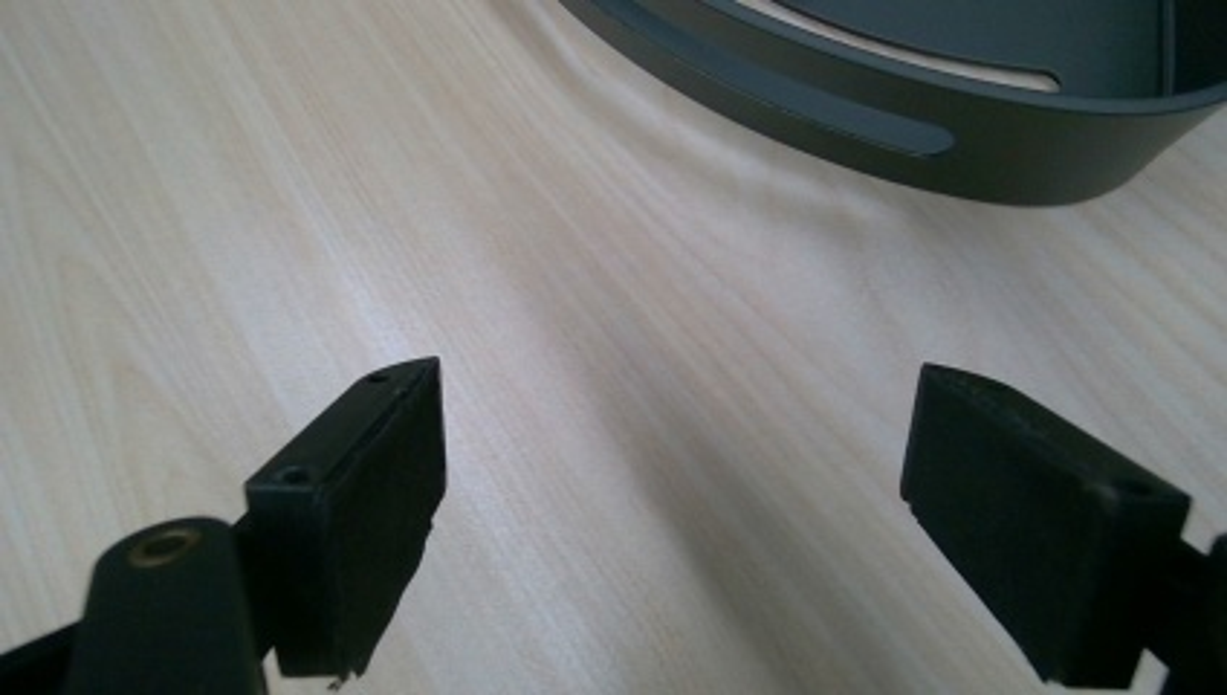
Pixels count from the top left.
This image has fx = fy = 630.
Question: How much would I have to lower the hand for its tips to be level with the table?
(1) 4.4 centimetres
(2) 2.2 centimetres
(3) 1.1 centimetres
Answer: (1)

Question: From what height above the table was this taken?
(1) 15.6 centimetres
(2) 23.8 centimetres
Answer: (1)

